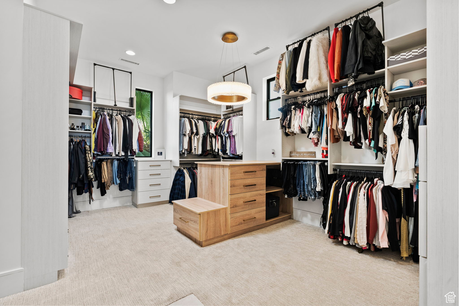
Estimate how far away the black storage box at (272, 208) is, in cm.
328.9
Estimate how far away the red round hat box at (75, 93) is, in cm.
366.9
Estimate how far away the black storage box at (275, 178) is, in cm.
367.0
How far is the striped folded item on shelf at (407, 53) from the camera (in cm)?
213.5
